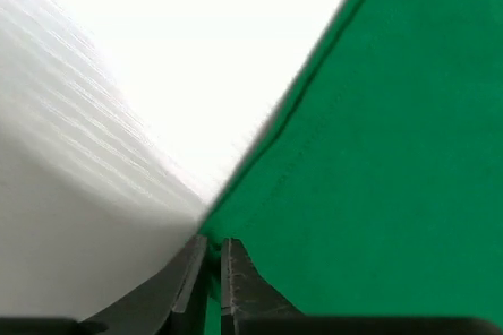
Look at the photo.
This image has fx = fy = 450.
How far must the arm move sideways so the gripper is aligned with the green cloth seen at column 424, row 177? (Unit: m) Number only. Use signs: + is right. +0.088
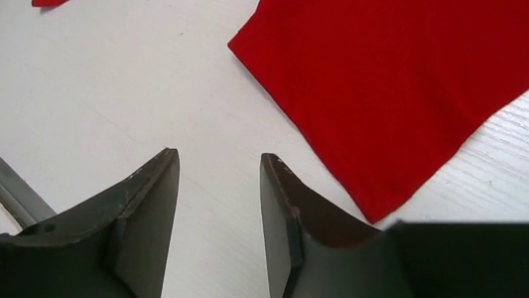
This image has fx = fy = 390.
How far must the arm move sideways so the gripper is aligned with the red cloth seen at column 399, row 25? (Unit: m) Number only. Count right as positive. +0.110
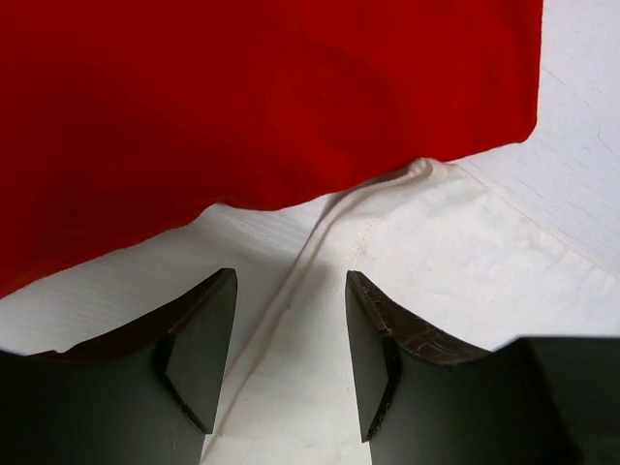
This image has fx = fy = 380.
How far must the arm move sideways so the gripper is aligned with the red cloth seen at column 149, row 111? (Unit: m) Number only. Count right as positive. -0.034
